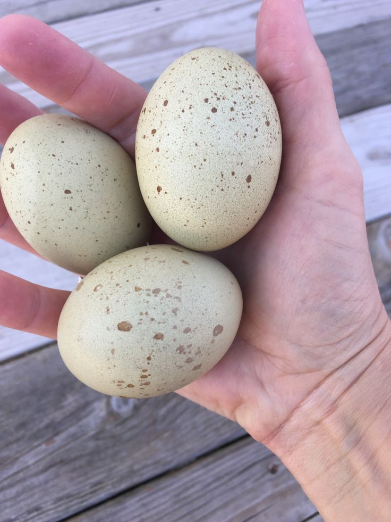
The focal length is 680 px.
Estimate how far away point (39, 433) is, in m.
0.271
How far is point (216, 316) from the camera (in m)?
0.192
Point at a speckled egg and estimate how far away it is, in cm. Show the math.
Location: (209, 149)
Edges: (204, 250), (213, 49)
Span in the image = sqrt((213 - 204)^2 + (250 - 49)^2) = 201 px
True span: about 5.6 cm
Depth = focal length * true span / span in the image = 680 * 5.6 / 201 = 18.9 cm
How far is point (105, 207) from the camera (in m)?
0.202
